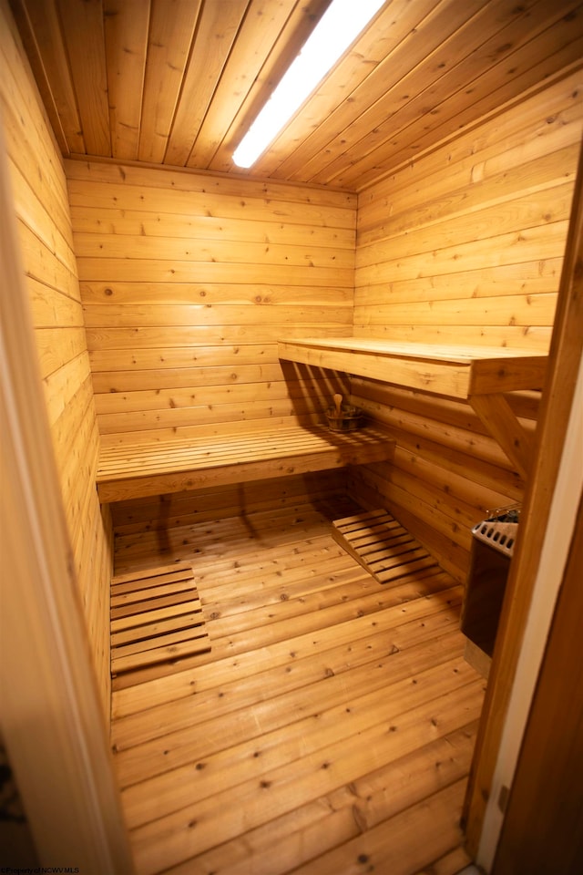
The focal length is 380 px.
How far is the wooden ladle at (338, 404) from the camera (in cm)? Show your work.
Opposite edges: (338, 393), (338, 419)
Actual size ≈ 21.5 cm
Size in pixels = 419 - 393 = 26 px
Depth = focal length × actual size / size in pixels = 380 × 21.5 / 26 = 314.2 cm
